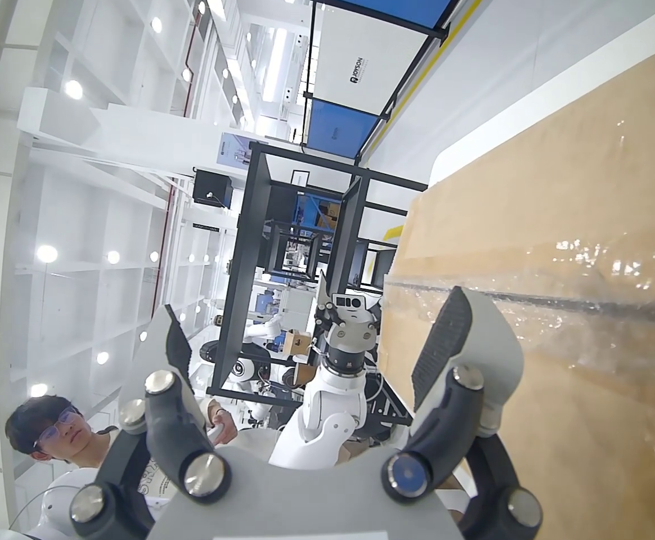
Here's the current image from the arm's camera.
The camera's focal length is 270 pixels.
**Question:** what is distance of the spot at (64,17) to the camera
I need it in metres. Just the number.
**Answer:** 2.40

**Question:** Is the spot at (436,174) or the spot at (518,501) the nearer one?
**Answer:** spot at (518,501)

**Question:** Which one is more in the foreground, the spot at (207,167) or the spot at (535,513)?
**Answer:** spot at (535,513)

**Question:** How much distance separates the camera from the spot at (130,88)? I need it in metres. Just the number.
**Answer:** 3.35

